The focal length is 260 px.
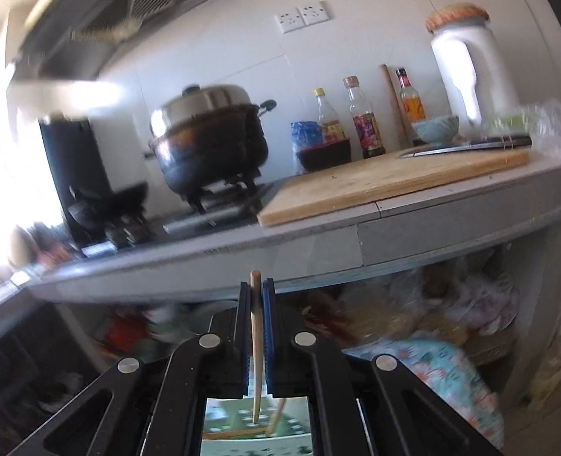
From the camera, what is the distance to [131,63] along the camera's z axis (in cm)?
83.7

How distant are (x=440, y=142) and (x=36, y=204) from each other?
1.672 meters

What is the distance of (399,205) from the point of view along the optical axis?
289 mm

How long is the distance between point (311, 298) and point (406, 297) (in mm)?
265

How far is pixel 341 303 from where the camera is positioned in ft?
1.934

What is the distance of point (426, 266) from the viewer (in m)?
0.635

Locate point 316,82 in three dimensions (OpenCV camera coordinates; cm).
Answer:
(12.5, -46.1, 74.3)

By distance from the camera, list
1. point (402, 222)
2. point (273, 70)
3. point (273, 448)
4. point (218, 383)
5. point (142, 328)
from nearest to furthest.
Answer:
point (218, 383), point (273, 448), point (402, 222), point (273, 70), point (142, 328)

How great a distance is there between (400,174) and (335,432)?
361mm

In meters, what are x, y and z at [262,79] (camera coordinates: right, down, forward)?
(-0.050, -0.495, 0.777)

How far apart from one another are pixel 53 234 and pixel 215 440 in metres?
1.342

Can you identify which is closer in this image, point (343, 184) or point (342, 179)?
point (343, 184)

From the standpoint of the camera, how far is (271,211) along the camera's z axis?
35.9 centimetres

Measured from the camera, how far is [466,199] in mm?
262

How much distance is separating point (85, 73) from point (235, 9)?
0.745m

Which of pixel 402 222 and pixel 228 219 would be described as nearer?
pixel 402 222

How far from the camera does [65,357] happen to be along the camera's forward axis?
3.043 feet

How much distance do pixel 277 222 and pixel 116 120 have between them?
1054mm

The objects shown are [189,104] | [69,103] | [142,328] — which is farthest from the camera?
[69,103]

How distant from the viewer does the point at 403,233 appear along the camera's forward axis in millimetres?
294

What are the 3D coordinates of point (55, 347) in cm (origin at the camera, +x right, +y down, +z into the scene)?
(-119.3, 66.3, 90.9)

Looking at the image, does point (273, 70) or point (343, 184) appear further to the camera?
point (273, 70)

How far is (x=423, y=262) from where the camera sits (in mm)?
303
